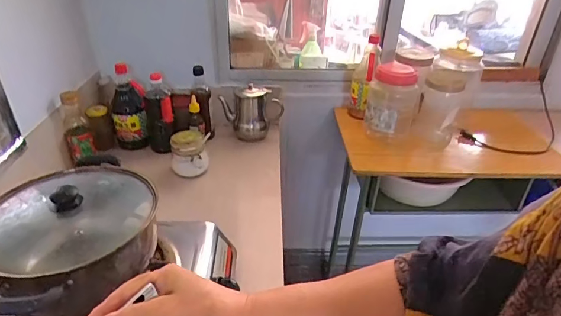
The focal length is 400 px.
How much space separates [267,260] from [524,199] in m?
0.957

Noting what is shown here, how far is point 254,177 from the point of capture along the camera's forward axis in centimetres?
138.3

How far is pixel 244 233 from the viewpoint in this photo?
1.580 m

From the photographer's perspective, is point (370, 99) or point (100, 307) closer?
point (100, 307)

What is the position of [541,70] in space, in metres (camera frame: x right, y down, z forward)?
(0.810, -0.272, 1.231)

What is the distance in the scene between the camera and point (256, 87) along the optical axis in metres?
1.179

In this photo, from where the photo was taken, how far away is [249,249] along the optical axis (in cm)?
161.1

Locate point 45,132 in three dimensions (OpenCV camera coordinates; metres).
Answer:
(-0.580, -0.062, 0.979)

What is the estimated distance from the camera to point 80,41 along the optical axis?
1.176 metres

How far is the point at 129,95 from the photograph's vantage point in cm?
110.1

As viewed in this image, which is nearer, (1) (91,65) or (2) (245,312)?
(2) (245,312)

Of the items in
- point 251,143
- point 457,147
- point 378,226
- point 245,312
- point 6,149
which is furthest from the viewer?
point 378,226

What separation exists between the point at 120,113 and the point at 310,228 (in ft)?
2.737

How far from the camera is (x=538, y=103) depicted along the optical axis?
48.27 inches

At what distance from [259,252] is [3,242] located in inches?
43.56

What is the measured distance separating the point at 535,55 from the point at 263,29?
2.798 feet

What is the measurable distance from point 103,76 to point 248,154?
502 millimetres

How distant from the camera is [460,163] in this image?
106.0 centimetres

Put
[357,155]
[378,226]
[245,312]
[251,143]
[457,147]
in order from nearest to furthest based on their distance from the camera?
[245,312], [357,155], [457,147], [251,143], [378,226]

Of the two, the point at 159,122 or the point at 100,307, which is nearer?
the point at 100,307

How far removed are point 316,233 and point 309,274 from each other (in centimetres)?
19.6

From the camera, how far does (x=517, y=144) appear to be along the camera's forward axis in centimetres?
122.5

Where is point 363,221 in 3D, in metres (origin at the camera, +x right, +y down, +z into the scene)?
(0.318, 0.245, 1.528)
